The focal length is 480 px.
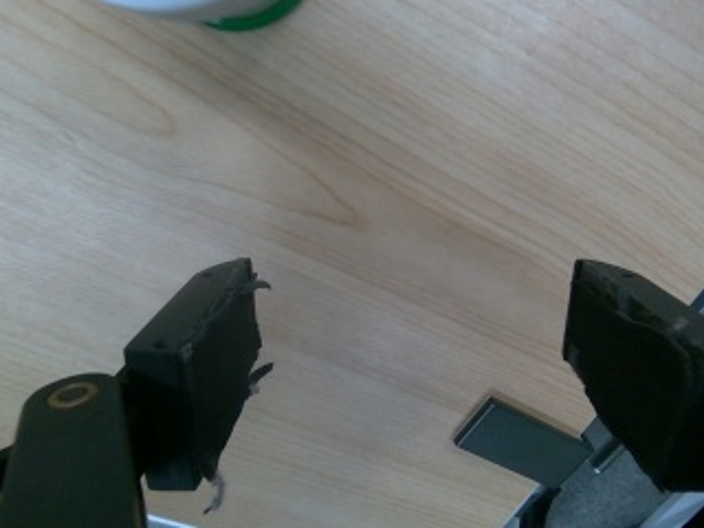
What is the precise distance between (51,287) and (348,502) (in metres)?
0.117

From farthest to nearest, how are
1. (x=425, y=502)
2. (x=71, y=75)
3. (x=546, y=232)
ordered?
(x=425, y=502)
(x=546, y=232)
(x=71, y=75)

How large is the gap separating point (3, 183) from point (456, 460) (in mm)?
155

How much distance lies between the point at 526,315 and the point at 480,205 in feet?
0.127

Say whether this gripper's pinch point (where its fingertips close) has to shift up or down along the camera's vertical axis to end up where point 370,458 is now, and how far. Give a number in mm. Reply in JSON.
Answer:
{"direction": "down", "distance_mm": 57}

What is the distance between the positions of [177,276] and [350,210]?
0.164 ft

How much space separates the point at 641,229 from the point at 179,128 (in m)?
0.126

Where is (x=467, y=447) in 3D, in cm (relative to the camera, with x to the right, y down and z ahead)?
(3.9, 6.2, 15.8)

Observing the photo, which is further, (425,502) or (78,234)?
(425,502)

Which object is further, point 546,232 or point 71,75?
point 546,232

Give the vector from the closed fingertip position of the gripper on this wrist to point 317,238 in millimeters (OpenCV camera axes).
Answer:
(-23, -15, 16)

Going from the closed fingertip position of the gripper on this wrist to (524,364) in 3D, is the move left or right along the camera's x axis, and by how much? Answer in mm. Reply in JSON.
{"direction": "right", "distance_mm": 40}

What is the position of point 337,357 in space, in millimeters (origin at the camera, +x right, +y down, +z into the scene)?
(-4, 28, 143)

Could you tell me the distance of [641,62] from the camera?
11.3 cm

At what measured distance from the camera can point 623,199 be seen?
0.127 m

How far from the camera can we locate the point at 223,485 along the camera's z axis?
6.12 inches

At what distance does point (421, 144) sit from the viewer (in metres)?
0.119

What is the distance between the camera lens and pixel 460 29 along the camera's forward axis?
10.9 cm

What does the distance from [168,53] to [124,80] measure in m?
0.012

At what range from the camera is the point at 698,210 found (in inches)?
5.08

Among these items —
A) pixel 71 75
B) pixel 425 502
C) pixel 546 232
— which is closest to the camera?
pixel 71 75

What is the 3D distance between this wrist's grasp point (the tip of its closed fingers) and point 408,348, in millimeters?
36

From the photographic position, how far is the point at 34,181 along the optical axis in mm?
119

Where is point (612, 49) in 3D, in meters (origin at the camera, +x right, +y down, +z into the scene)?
(0.063, -0.052, 0.111)

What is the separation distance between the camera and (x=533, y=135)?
11.9cm

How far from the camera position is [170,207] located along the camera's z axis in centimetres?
12.3
